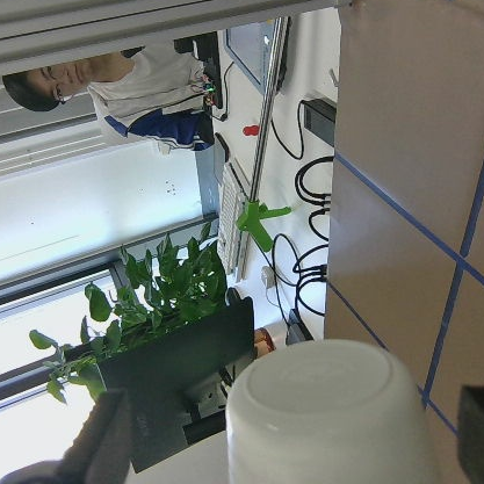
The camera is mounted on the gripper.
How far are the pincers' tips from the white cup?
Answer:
The gap is 0.013 metres.
